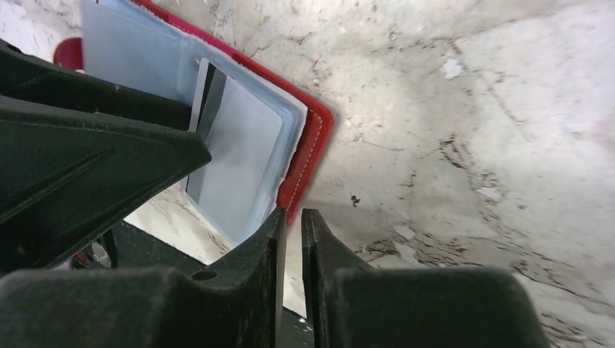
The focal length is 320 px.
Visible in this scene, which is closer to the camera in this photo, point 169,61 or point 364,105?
point 364,105

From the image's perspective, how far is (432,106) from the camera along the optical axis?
0.11 m

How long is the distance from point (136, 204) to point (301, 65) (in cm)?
8.7

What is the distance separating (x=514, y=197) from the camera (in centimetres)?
10.7

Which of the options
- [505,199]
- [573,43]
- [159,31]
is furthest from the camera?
[159,31]

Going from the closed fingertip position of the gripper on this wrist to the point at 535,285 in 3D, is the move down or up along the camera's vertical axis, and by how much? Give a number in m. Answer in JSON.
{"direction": "down", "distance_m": 0.022}

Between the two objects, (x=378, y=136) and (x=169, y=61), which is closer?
(x=378, y=136)

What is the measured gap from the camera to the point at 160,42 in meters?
0.16

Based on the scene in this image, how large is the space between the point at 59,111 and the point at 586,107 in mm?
163

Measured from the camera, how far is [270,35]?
0.13 m

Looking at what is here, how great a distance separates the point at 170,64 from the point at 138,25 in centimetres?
2.8

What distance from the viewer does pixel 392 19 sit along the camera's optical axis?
10.7 centimetres

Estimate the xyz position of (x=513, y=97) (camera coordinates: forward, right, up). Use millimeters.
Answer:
(97, 63, 25)

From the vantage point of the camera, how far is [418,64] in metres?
0.11

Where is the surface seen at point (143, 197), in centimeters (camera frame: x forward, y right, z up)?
(12.5, -6.7, -0.9)

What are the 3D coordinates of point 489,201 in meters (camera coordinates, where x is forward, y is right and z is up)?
(0.112, 0.064, -0.009)

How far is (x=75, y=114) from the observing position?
10.6cm

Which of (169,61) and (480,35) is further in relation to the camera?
(169,61)

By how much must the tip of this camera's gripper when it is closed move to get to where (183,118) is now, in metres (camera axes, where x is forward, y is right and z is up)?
(0.016, -0.060, 0.049)

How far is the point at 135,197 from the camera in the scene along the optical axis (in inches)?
4.89

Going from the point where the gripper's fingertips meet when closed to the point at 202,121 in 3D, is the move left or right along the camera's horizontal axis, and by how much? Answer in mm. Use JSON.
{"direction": "left", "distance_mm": 48}

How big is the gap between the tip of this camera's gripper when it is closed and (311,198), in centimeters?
1.2

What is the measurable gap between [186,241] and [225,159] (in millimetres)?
106

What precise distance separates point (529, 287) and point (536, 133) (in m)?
0.06

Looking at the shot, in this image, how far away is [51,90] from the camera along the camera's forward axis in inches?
5.53

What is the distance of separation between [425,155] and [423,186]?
0.50 inches

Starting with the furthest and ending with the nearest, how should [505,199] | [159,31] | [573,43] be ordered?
[159,31], [505,199], [573,43]
